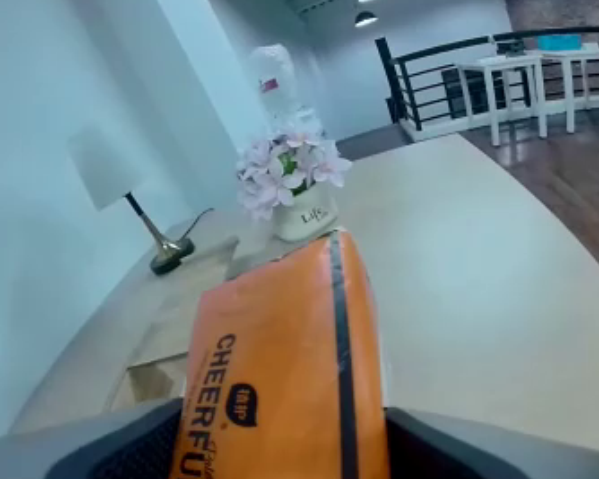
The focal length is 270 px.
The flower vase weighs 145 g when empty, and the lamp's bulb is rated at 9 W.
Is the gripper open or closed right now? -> Partly open, around the orange package.
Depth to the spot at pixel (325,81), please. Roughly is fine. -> 485 centimetres from the camera.
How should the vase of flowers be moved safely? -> Hold the vase, not the petals, and keep it upright.
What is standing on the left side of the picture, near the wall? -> It is a table lamp with a pale shade and a gold-coloured base.
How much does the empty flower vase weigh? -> 145 g
